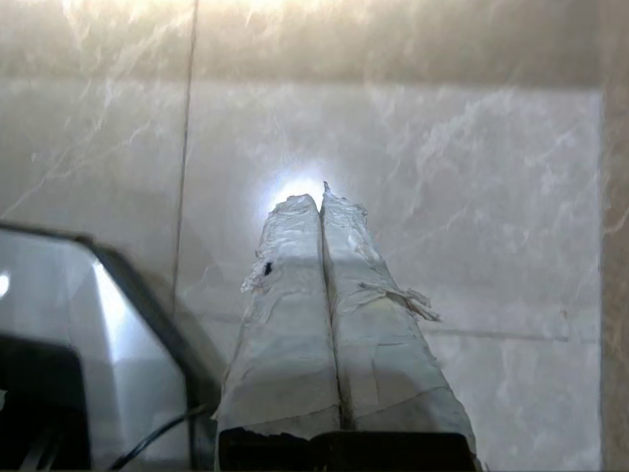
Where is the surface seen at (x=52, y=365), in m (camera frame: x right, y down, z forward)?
(-0.225, 0.111, 0.375)

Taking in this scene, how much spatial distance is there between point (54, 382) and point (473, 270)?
507mm

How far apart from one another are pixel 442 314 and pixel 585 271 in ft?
0.655

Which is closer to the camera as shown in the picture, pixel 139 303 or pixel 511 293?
pixel 139 303

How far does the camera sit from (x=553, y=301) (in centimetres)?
62.8

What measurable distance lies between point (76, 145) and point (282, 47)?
0.327 m

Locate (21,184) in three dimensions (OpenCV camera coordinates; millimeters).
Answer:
(-415, -73, 617)

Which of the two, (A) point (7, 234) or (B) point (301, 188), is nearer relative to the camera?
(A) point (7, 234)

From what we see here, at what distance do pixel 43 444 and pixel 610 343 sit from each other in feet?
2.159

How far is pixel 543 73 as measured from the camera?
664mm

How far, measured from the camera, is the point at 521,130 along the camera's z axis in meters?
0.653

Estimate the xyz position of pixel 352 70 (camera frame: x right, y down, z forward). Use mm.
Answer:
(53, -236, 660)

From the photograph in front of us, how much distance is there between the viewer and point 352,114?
2.145 feet

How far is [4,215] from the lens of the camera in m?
0.621

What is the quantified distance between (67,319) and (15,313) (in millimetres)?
44

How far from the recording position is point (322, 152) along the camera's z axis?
64.7 centimetres

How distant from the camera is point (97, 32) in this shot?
2.106 feet

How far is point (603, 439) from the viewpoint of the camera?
2.031 feet

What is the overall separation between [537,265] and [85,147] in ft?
2.112

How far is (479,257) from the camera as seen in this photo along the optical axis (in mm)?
631

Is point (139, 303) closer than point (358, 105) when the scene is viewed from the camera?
Yes
